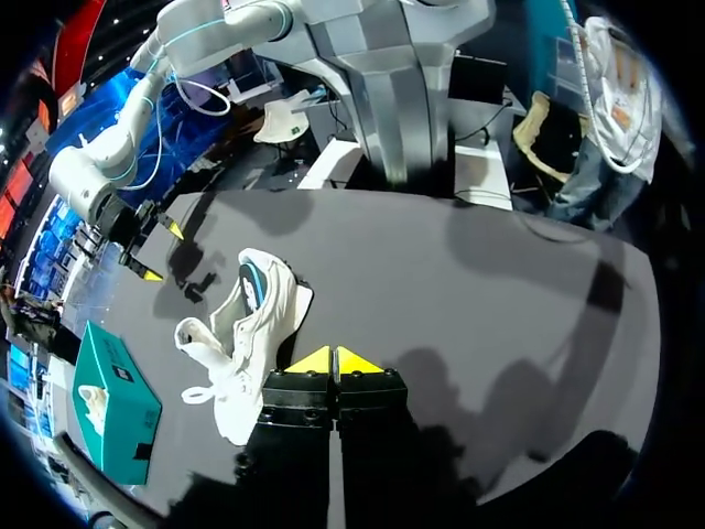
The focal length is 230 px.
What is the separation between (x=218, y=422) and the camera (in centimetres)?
23.8

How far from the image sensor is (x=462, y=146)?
32.58 inches

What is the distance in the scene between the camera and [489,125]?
28.52 inches

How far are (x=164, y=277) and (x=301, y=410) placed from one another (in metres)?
0.692

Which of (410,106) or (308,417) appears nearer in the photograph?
(308,417)

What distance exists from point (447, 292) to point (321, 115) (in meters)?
1.104

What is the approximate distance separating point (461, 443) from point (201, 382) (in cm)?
43.9

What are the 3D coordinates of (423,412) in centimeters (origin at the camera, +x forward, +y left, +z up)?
(24.1, -10.0, -18.9)

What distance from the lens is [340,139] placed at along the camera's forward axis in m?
1.061

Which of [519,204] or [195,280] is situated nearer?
[195,280]

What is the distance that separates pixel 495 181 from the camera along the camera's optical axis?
0.680 m

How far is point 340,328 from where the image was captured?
33.5 cm

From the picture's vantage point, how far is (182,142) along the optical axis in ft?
5.849

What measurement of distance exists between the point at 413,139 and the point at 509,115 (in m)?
0.541

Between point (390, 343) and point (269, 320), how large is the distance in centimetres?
16.5

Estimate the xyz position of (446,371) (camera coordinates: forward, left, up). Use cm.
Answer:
(26.1, -13.3, -14.1)

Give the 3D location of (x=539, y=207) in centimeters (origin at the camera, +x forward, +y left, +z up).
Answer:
(108.7, -125.6, 36.2)

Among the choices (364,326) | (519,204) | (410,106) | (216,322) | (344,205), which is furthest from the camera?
(519,204)

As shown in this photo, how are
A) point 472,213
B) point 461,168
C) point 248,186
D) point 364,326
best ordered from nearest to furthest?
point 364,326
point 472,213
point 461,168
point 248,186

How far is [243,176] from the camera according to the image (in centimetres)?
224.0

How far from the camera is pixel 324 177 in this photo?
0.908 m

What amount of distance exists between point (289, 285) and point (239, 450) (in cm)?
29.1

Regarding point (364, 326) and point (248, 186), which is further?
point (248, 186)
